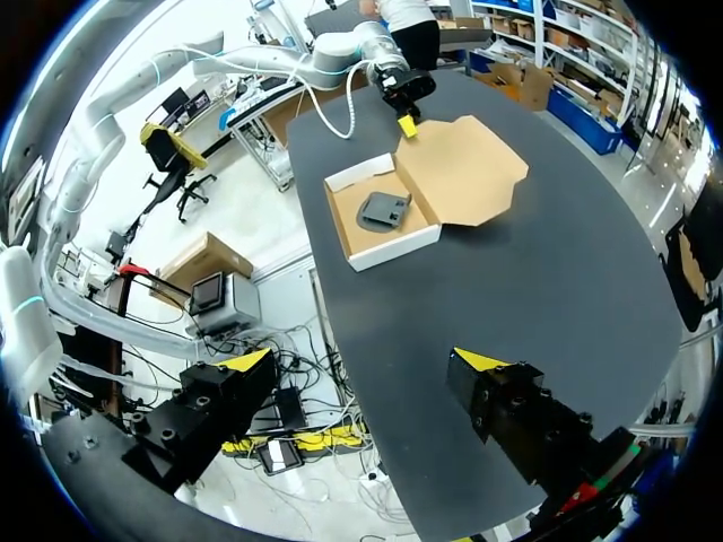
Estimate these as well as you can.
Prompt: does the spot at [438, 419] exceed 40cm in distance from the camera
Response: no

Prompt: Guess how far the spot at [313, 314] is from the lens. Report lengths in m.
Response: approx. 1.111m

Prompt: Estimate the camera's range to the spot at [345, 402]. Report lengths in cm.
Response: approx. 90.9cm

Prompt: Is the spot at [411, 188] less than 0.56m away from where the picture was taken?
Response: yes

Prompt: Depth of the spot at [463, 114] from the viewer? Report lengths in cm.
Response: approx. 49.1cm

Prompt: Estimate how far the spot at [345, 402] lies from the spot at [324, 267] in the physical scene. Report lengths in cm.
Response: approx. 76.3cm

